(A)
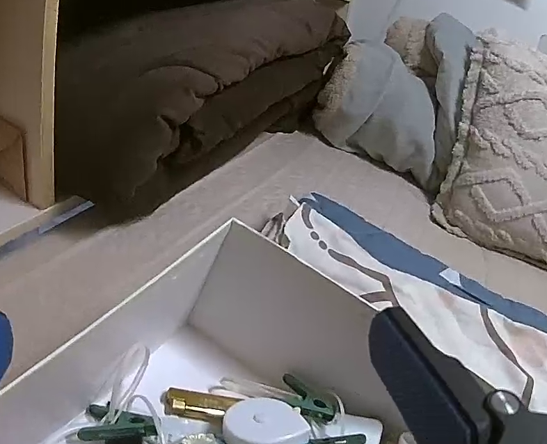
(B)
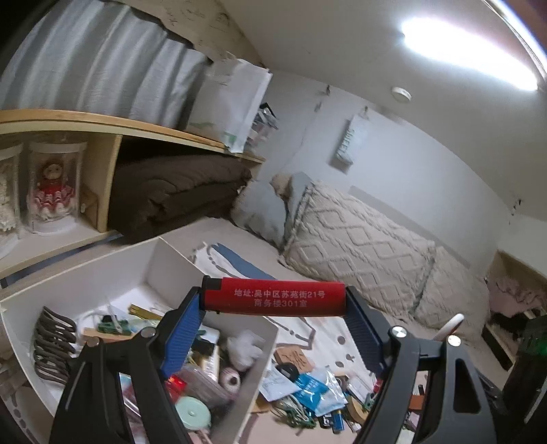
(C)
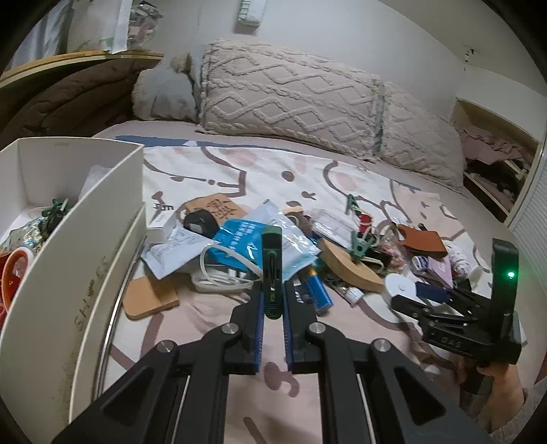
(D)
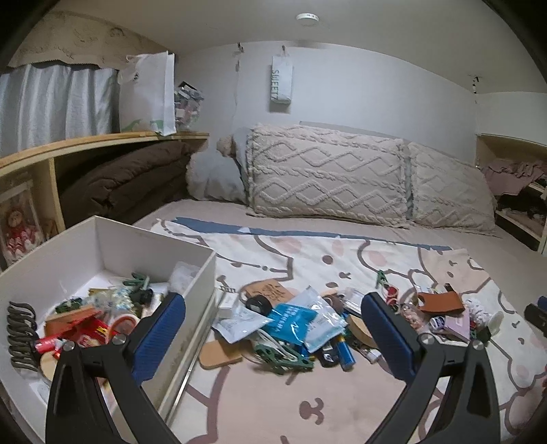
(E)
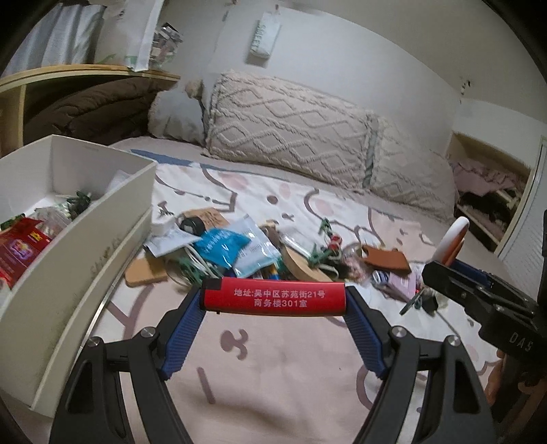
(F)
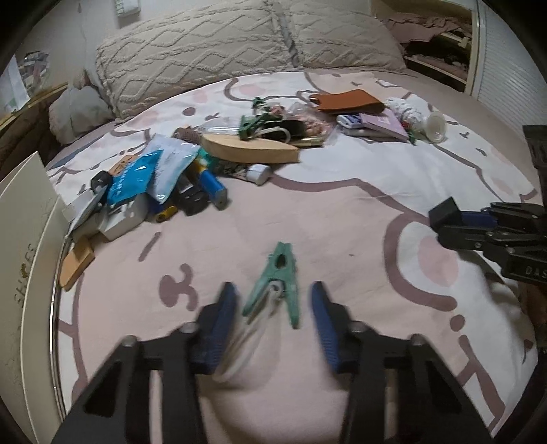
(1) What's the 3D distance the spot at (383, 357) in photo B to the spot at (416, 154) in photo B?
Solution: Around 139.7 cm.
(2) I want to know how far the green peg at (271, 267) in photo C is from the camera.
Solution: Around 10.8 cm.
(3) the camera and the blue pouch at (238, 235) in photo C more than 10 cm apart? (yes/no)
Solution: Yes.
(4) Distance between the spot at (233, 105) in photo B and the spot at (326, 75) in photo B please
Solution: Around 68.2 cm.
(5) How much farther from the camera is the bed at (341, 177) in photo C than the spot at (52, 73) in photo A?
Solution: 7.9 cm.
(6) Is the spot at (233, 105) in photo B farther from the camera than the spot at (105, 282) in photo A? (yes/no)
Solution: Yes.
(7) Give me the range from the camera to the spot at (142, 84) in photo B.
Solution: Around 52.5 cm.
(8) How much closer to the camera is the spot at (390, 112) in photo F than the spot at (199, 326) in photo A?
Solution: 10.0 cm.
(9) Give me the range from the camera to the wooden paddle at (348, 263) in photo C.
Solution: Around 21.2 cm.
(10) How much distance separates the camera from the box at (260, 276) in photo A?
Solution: Around 30.1 cm.
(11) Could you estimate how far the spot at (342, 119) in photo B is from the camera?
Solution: Around 108.9 cm.
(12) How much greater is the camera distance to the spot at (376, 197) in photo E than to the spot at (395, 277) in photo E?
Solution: Around 53.2 cm.
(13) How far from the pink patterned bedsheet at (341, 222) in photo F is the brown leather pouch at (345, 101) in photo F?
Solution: Around 19.4 cm.
